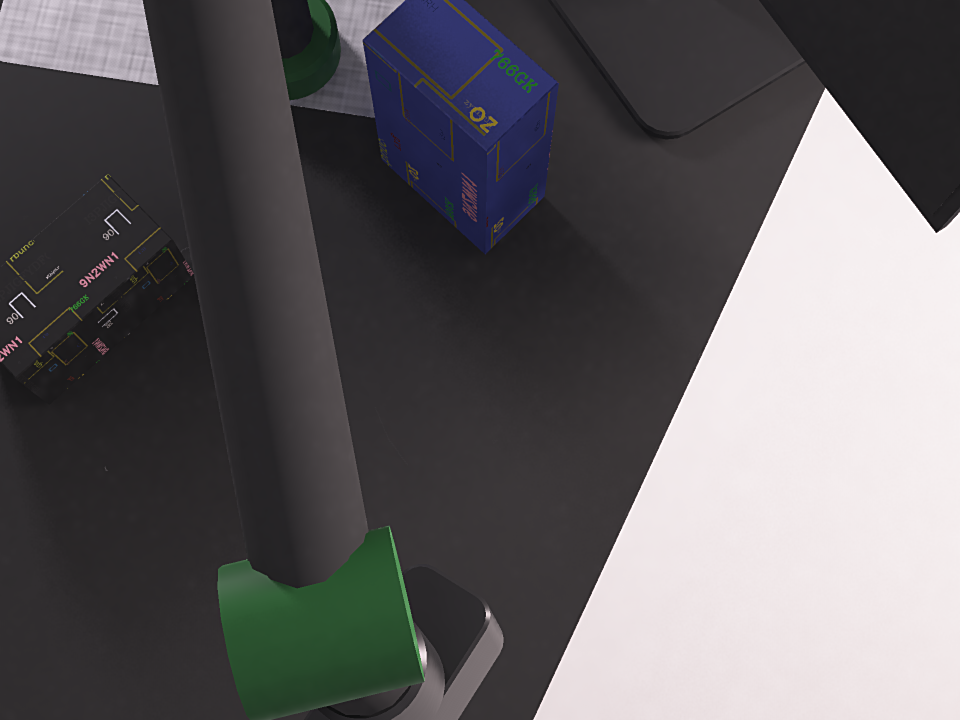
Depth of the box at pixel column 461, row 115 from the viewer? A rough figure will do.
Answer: 31 inches
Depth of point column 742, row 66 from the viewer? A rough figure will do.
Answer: 39 inches
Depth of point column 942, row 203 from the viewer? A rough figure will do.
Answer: 33 inches
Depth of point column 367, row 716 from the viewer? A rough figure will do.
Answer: 22 inches
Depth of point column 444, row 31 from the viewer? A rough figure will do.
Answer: 32 inches
